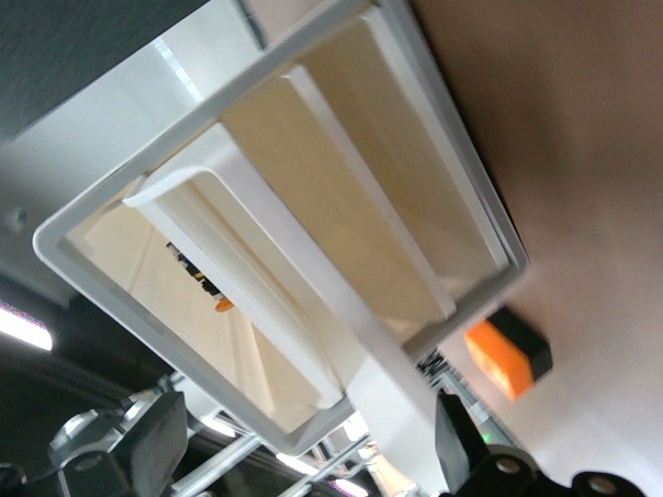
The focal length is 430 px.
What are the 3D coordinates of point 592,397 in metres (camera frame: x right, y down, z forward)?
(0.292, 0.167, 0.466)

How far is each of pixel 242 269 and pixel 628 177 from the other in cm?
26.6

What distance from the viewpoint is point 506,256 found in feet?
1.276

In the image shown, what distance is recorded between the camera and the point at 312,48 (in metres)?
0.291

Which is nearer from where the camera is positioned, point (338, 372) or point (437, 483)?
point (437, 483)

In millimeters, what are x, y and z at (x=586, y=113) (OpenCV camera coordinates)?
(133, -70, 219)

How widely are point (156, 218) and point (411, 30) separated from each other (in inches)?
8.54

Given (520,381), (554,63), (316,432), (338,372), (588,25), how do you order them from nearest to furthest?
(588,25) < (554,63) < (338,372) < (316,432) < (520,381)

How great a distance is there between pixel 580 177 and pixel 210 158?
0.223m

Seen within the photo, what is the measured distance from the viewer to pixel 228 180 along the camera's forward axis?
25.7 centimetres

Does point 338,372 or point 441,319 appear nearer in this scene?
point 338,372

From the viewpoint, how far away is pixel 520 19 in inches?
8.58

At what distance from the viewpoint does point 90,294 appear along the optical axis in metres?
0.286

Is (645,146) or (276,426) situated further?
(276,426)

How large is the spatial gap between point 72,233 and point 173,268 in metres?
0.160

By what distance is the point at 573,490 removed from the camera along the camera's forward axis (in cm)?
9.5

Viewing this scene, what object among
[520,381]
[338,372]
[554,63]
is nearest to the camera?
[554,63]

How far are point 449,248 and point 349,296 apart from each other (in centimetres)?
19.0

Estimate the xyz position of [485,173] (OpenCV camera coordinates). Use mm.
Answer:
(127, -61, 349)

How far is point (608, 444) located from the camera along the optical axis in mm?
517

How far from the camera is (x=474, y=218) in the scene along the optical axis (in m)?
0.377

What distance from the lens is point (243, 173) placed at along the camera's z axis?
259 mm

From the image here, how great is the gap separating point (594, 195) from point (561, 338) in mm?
239
